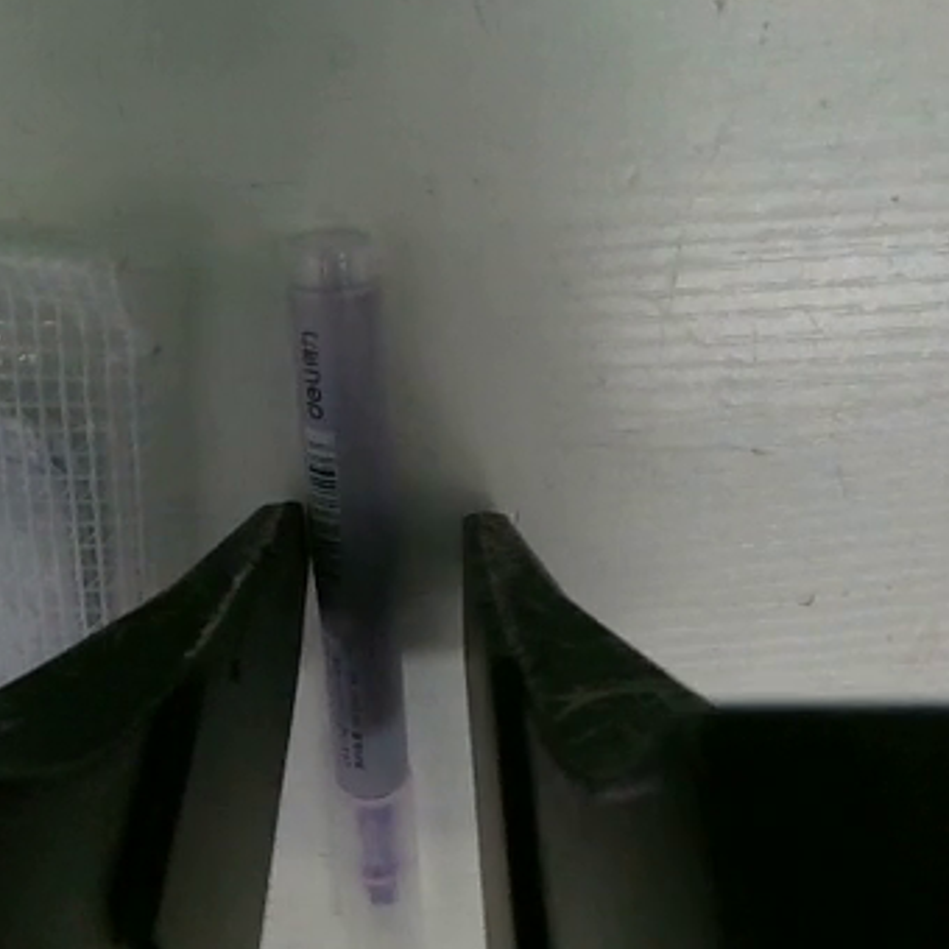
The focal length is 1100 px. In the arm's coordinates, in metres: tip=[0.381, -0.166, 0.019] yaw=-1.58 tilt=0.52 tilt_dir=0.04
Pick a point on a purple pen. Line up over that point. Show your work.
Purple pen: at (330, 375)
Spot straight below the gripper: (380, 535)
Gap right in the image ≈ -0.006 m
Gap up in the image ≈ 0.024 m
Image right, in the arm's axes = (cos(yaw), sin(yaw)) = (cos(-1.58), sin(-1.58)) = (-0.009, -1.000)
Image up, in the arm's axes = (-sin(yaw), cos(yaw)) = (1.000, -0.009)
Move = gap right × image right + gap up × image up = -0.006 × (-0.009, -1.000) + 0.024 × (1.000, -0.009) = (0.024, 0.006) m
Goal = tip + move = (0.381, -0.166) + (0.024, 0.006) = (0.405, -0.160) m
Length of the move = √(0.024² + 0.006²) = 0.025 m
Lined up to begin with (within 0.02 m)? 0.025 ≥ 0.02, so no
